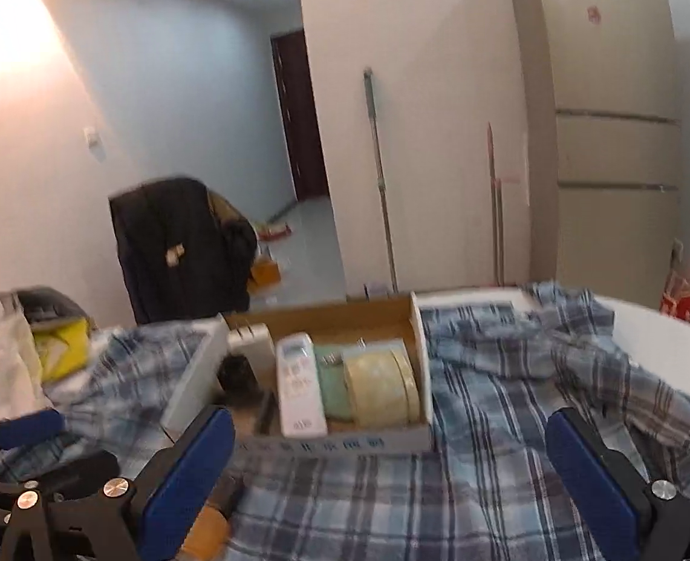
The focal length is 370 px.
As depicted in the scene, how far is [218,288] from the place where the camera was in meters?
1.54

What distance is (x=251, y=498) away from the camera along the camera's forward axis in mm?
257

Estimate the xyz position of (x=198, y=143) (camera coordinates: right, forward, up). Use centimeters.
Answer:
(-118.4, 267.1, 108.9)

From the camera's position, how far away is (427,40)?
1.35 meters

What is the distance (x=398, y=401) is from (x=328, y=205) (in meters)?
4.08

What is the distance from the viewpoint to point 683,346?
28.9 cm

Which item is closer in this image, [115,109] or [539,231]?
[539,231]

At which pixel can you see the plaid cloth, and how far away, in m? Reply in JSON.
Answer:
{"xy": [449, 532], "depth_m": 0.202}

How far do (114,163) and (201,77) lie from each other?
1.28m

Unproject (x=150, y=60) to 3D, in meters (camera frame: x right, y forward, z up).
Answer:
(-1.399, 2.010, 1.539)

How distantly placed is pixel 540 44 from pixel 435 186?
0.81 meters

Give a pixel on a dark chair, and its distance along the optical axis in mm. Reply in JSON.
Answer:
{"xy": [183, 248], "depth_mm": 1454}

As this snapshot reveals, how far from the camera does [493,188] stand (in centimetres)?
135.8

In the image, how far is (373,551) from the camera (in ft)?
0.66

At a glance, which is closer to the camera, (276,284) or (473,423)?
(473,423)

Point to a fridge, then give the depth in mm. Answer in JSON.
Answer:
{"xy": [599, 109], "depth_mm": 901}

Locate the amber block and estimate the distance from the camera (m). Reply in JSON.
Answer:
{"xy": [204, 532], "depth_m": 0.215}

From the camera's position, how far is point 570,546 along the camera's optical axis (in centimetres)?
16.1

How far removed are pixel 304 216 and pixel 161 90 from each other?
2.06m

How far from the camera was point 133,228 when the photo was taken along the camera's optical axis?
1.38 metres

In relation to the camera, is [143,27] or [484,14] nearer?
[484,14]
